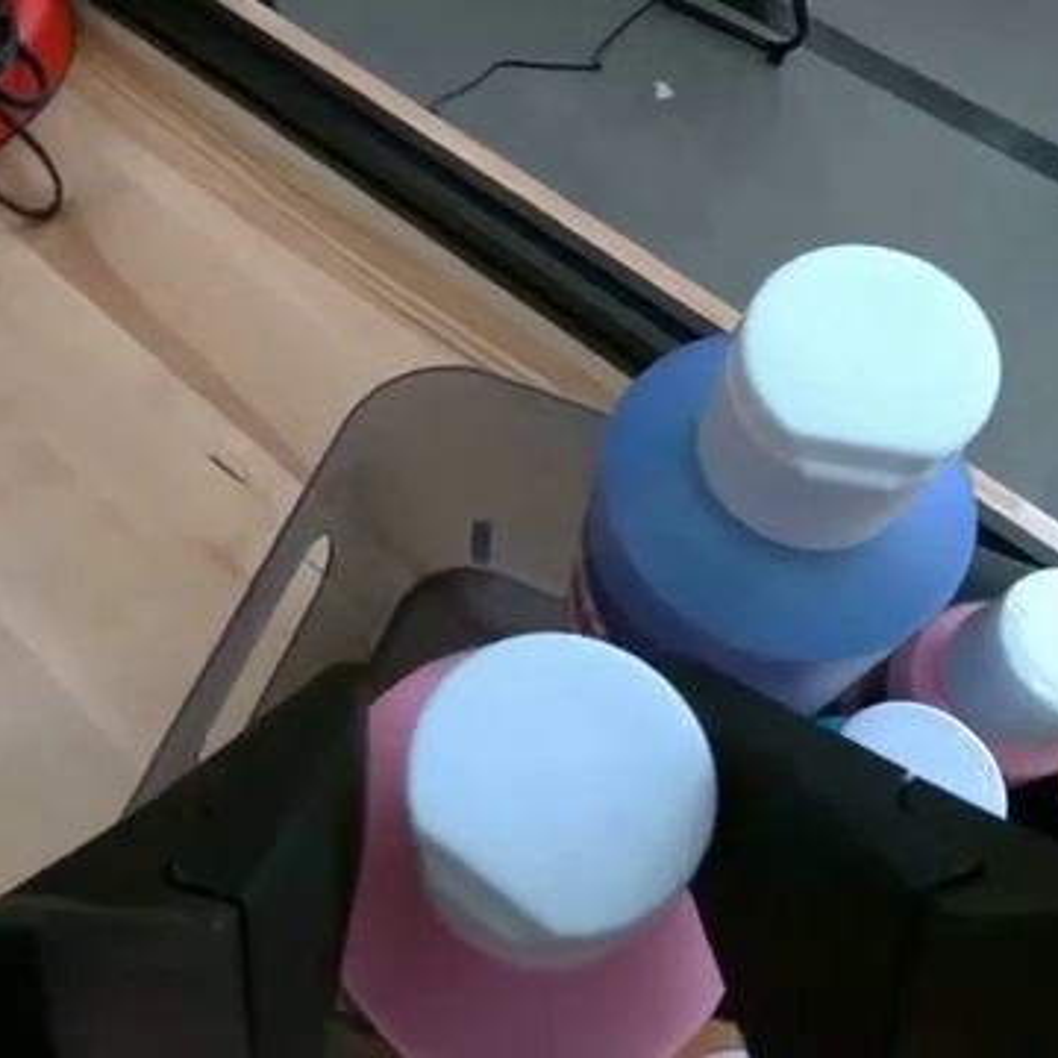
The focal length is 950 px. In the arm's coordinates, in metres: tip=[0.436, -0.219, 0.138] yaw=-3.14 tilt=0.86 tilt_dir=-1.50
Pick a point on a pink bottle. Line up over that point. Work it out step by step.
Pink bottle: pixel (542, 824)
Spot straight below the gripper: (529, 691)
Offset right in the image ≈ 0.001 m
Offset up in the image ≈ -0.019 m
Image right, in the arm's axes = (cos(yaw), sin(yaw)) = (cos(-3.14), sin(-3.14)) = (-1.000, -0.002)
Image up, in the arm's axes = (-sin(yaw), cos(yaw)) = (0.002, -1.000)
Move = offset right × image right + offset up × image up = 0.001 × (-1.000, -0.002) + (-0.019) × (0.002, -1.000) = (-0.001, 0.019) m
Target = tip + move = (0.436, -0.219) + (-0.001, 0.019) = (0.435, -0.200) m
Length of the move = √((-0.001)² + 0.019²) = 0.019 m
Lined up before the move (within 0.02 m)? 0.019 < 0.02, so yes
